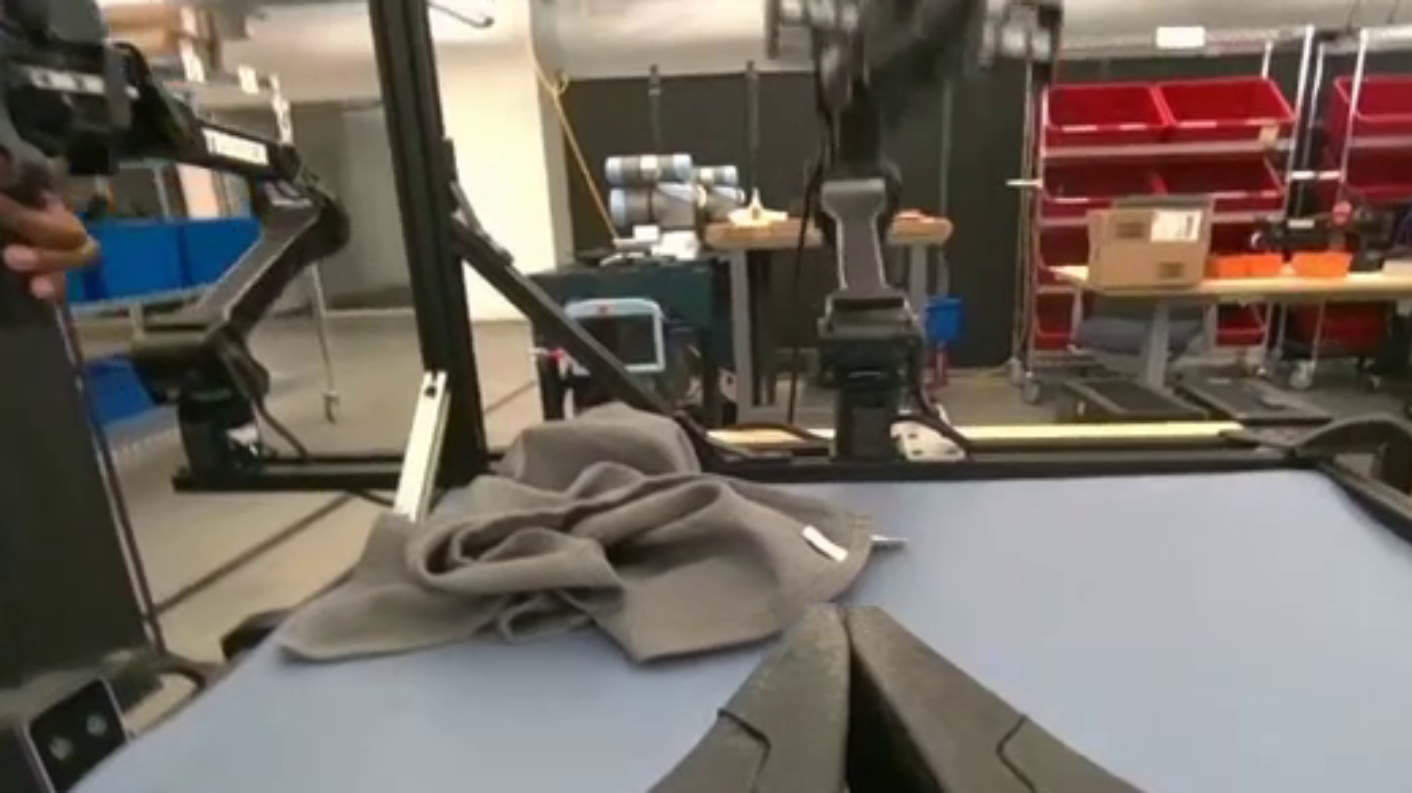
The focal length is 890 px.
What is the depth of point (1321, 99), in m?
3.538
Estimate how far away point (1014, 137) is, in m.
3.878
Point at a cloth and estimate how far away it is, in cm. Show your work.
Location: (606, 539)
Endpoints: (374, 531), (871, 535)
Size in pixels = √((871 − 374)² + (535 − 531)²) = 497 px
Physical size ≈ 32.9 cm
Distance from the camera = focal length × physical size ÷ size in pixels = 890 × 32.9 ÷ 497 = 58.9 cm
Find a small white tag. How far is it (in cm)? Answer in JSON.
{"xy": [818, 539], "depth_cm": 55.1}
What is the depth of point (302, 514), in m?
3.498
